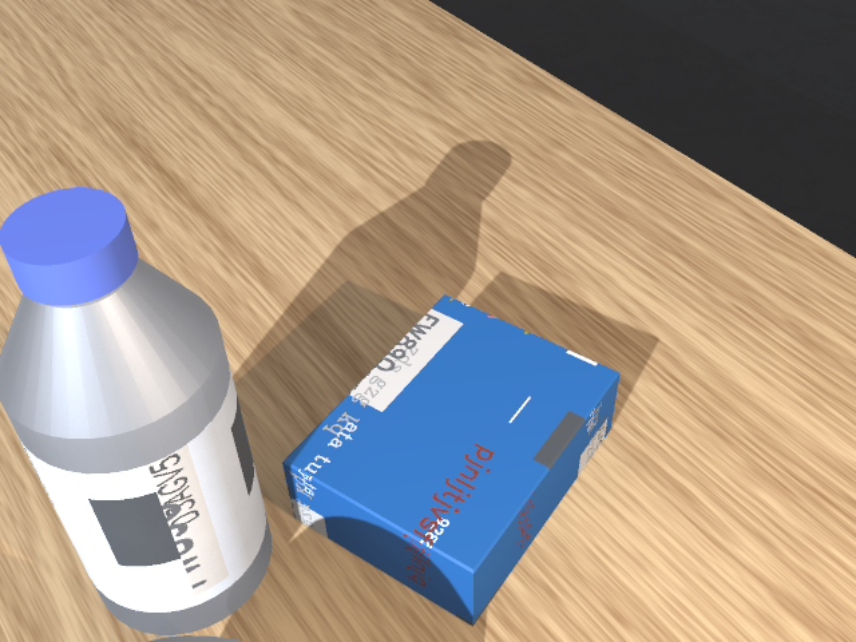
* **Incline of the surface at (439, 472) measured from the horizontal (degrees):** 0°
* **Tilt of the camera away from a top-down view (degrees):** 45°
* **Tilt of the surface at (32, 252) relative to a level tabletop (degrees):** 0°
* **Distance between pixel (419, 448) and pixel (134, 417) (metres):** 0.109 meters
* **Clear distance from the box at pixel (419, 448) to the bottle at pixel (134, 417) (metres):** 0.009 meters
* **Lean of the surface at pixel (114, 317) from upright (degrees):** 31°
